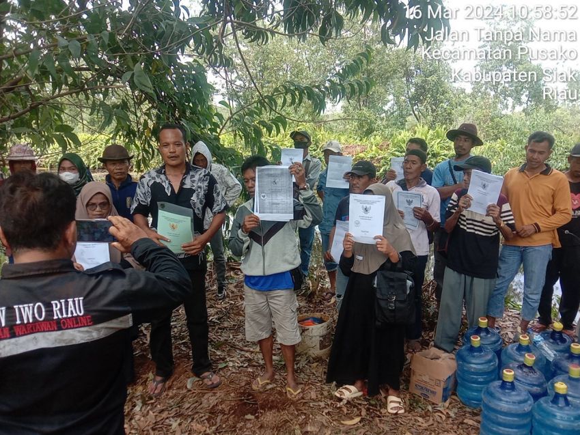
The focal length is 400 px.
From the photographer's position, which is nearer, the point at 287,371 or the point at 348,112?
the point at 287,371

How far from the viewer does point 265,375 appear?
12.0ft

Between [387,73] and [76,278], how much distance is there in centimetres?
1632

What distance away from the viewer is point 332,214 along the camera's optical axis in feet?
17.9

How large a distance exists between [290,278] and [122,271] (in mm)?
2022

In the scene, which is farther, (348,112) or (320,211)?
(348,112)

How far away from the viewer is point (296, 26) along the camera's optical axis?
356cm

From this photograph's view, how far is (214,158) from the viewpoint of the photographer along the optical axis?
4.97 metres

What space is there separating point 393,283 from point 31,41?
3105 millimetres

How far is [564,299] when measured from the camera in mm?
4534

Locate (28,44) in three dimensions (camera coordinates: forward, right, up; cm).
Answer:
(272, -179, 119)

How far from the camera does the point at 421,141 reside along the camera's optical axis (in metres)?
4.58

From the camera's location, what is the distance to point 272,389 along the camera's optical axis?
3.58 meters

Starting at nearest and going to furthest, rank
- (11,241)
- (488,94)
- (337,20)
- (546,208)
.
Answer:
1. (11,241)
2. (337,20)
3. (546,208)
4. (488,94)

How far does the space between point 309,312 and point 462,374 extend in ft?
7.00

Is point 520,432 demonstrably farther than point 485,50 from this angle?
No

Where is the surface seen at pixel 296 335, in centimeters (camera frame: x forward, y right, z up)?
(346, 5, -103)

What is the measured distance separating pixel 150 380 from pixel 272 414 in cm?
126

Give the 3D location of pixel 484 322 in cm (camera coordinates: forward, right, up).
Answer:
(342, 167, -90)

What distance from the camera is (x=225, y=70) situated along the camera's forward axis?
4566mm

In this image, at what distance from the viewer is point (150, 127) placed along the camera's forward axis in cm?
494

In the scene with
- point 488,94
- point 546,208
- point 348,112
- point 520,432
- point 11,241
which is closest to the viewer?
point 11,241

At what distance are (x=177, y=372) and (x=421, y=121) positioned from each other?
16324 millimetres
